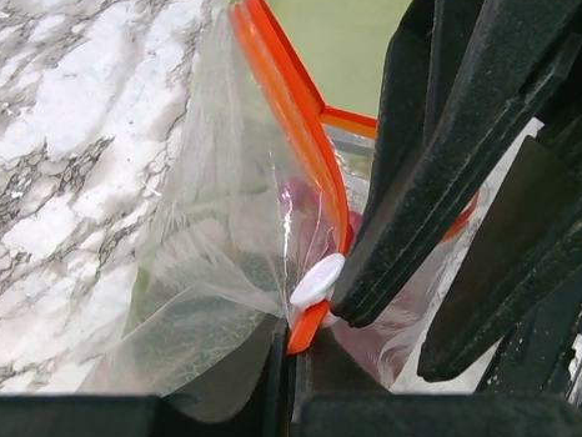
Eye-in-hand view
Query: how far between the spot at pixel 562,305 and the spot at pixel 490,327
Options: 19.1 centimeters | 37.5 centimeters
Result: 37.5 centimeters
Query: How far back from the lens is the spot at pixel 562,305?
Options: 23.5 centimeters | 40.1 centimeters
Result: 40.1 centimeters
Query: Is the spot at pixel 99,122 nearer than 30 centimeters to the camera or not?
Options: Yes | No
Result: No
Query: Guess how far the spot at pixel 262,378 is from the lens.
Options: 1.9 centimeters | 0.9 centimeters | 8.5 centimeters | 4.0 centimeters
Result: 8.5 centimeters
